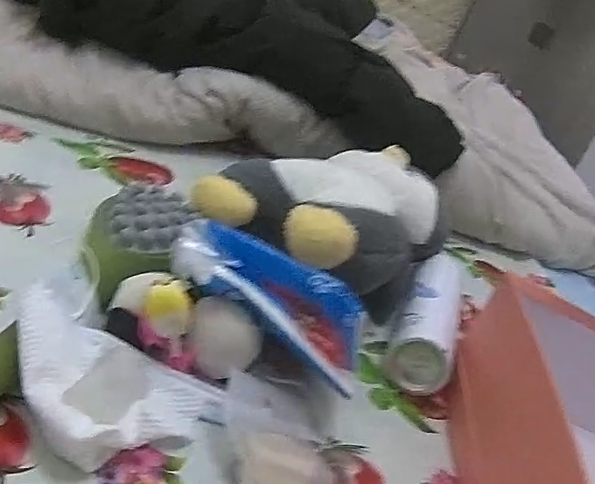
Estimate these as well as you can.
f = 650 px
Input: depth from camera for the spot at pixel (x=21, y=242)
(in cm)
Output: 49.8 cm
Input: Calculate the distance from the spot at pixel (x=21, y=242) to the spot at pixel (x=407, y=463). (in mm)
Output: 355 mm
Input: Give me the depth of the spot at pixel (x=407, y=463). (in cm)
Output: 48.4 cm
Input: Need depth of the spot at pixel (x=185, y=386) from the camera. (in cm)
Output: 42.0 cm
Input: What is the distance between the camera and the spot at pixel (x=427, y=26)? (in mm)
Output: 2147 mm
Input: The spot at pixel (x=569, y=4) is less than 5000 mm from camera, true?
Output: yes
